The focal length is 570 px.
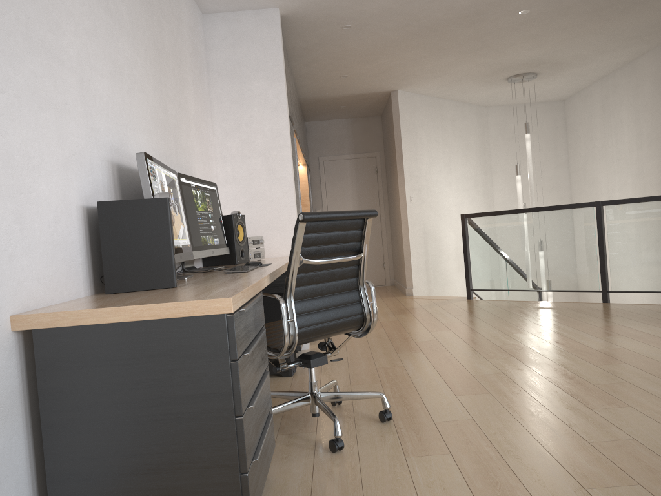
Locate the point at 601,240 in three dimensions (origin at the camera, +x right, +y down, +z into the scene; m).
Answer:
(2.65, -0.07, 5.61)

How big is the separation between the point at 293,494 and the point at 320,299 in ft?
2.70

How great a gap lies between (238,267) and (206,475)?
1578mm

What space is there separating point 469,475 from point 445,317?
3.58 meters

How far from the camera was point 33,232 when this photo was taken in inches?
66.4

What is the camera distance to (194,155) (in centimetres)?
382

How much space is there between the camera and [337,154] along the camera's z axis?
9.08 m

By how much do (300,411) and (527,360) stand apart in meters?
1.56

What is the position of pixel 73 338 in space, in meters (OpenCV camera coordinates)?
(-0.69, 0.24, 1.53)

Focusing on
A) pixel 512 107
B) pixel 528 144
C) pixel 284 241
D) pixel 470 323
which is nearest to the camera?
pixel 284 241

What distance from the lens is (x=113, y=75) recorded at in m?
2.45

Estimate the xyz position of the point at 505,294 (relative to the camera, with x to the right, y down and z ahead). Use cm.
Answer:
(224, 60, 732)

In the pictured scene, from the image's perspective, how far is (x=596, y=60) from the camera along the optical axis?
22.4ft

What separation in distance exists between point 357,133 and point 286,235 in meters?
4.91

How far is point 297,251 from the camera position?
2.35 m

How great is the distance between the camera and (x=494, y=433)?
242 cm

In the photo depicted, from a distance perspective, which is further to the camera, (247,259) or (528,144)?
(528,144)

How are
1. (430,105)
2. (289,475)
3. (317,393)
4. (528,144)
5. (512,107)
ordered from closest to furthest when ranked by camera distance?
1. (289,475)
2. (317,393)
3. (528,144)
4. (430,105)
5. (512,107)

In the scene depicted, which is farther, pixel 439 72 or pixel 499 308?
pixel 439 72

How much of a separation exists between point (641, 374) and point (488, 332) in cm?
156

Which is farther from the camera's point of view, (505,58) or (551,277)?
(505,58)

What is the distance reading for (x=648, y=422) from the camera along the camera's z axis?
240 cm

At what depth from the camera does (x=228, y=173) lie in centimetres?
452
